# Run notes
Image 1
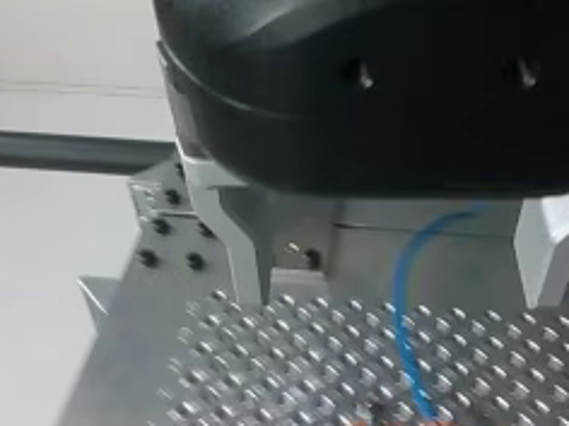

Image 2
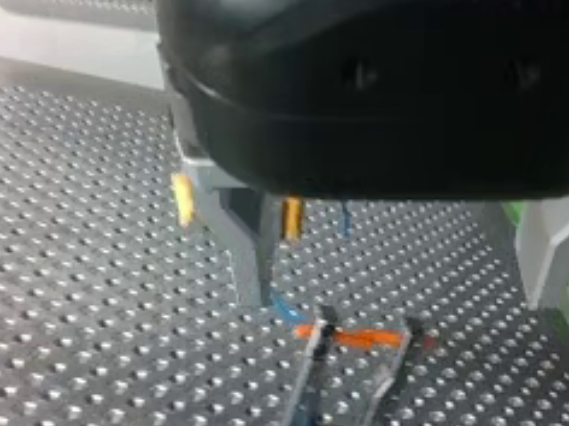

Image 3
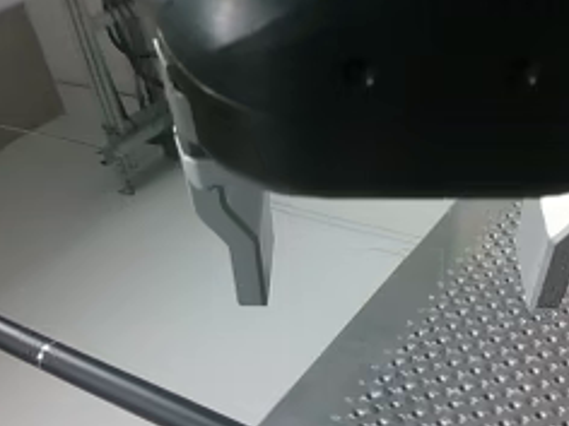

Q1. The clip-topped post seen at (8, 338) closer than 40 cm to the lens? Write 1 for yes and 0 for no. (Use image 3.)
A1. 0

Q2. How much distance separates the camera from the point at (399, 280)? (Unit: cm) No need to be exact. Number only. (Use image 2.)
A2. 54

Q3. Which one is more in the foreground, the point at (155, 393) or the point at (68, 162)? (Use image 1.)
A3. point at (155, 393)

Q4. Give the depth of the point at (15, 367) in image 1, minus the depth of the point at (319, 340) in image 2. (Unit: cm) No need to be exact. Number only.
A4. 111

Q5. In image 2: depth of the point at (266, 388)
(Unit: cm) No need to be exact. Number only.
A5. 40

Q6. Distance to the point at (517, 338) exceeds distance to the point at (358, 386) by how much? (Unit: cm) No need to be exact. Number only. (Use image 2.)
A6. 8

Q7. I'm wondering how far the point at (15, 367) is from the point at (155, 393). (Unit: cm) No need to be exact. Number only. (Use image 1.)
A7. 101

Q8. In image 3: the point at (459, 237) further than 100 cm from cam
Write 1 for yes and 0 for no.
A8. 0

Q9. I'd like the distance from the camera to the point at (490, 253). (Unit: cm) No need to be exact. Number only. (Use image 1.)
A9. 45

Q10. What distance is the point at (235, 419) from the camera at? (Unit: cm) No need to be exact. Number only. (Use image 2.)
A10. 38

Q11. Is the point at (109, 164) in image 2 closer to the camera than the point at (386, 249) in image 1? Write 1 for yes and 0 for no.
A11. 0

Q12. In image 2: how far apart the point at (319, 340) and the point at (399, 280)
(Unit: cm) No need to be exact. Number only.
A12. 36

